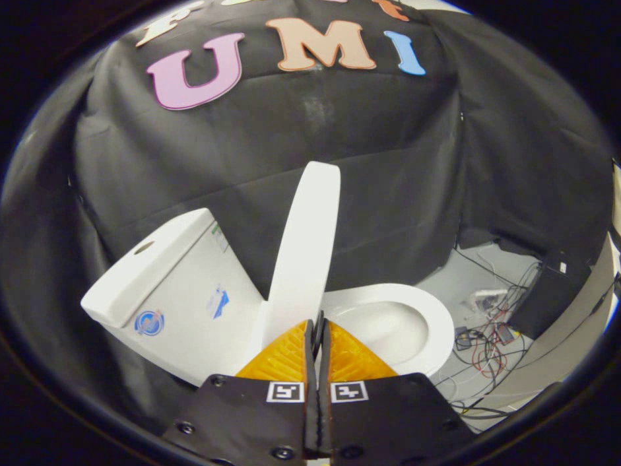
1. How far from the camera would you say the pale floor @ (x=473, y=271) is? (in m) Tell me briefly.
Roughly 0.864 m.
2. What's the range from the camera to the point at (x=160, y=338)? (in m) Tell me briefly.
Its depth is about 0.209 m.
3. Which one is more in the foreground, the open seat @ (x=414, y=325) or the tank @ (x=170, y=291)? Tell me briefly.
The tank, by the look of it.
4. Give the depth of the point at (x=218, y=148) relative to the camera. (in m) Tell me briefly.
It's 0.542 m away.
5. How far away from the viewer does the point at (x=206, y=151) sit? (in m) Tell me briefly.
0.534 m from the camera.
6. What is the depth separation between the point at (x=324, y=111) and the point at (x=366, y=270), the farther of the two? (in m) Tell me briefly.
I'd say 0.296 m.
